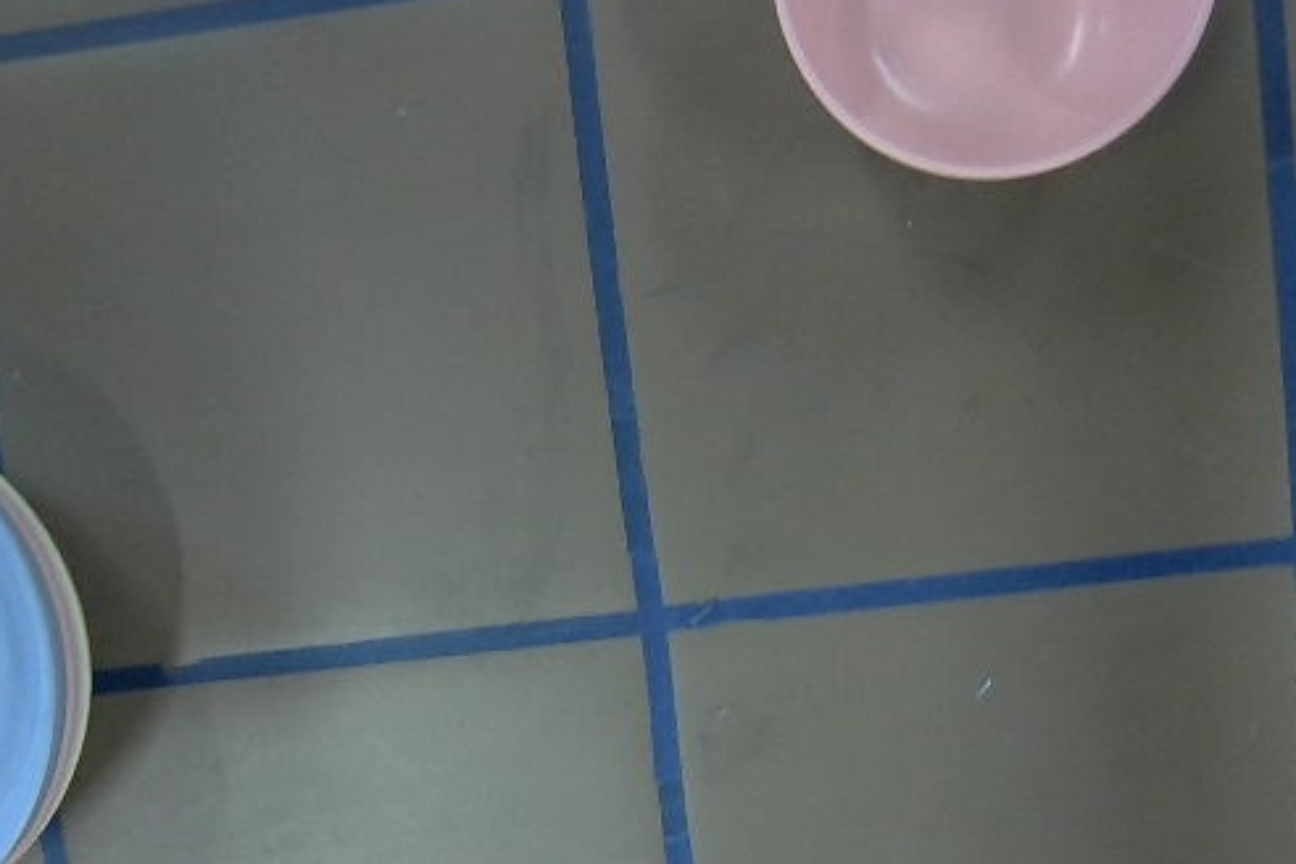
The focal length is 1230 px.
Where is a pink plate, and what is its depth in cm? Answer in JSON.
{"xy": [965, 72], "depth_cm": 42.4}
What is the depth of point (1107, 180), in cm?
42.9
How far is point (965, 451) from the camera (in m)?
0.444
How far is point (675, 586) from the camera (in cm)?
45.6
